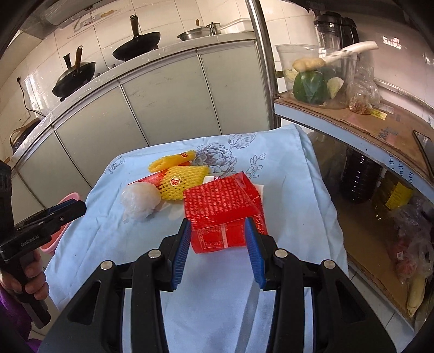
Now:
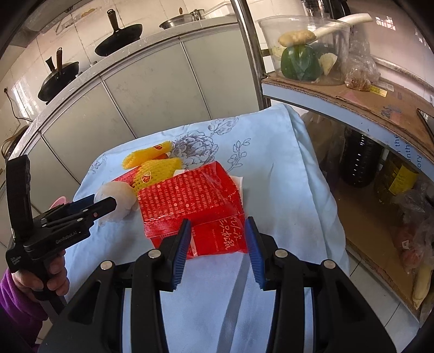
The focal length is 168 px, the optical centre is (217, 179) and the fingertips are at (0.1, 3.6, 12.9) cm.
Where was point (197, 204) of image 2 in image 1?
[232, 203]
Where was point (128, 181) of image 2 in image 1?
[154, 183]
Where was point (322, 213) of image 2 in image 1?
[325, 217]
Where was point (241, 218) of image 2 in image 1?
[262, 217]
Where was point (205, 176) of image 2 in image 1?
[237, 182]
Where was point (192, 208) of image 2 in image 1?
[229, 207]
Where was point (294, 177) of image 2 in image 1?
[303, 188]
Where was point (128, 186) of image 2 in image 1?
[155, 187]
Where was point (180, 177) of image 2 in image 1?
[219, 181]
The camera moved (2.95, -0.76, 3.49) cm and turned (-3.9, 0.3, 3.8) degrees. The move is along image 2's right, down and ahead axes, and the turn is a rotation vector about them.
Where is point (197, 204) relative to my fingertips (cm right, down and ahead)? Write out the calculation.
Same point in image 1: (232, 203)
Lens distortion: small
Without the rotation = (232, 203) rotated by (3.9, -0.3, -3.8) degrees = (232, 190)
Parallax in x = 232 − 197 = 35 px
Pixels from centre = 232 − 217 = 15 px
Depth = (focal length × move right − pixels from centre × move ahead) ÷ parallax = (168 × 2.95 − 15 × 3.49) ÷ 35 = (495.6 − 52.35) ÷ 35 = 443.25 ÷ 35 = 12.7 cm
Right of the camera = (x − centre x) × depth ÷ focal length = (197 − 217) × 12.7 ÷ 168 = -1.5 cm
Down from the camera = (y − centre y) × depth ÷ focal length = (204 − 179) × 12.7 ÷ 168 = 1.9 cm
From the fingertips = (right, down, depth) − fingertips = (-1.5, 1.9, 12.7) − (0.1, 3.6, 12.9) = (-1.6, -1.7, -0.2) cm
Between the fingers? maybe
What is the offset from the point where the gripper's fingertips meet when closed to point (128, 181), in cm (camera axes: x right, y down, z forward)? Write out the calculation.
Same point in image 1: (154, 183)
Lens distortion: too large to triangulate
Depth ≈ 23.9 cm
Right of the camera ≈ -14.0 cm
Down from the camera ≈ 0.3 cm
From the fingertips = (right, down, depth) − fingertips = (-14.0, 0.3, 23.9) − (0.1, 3.6, 12.9) = (-14.1, -3.3, 11.0) cm
Between the fingers? no
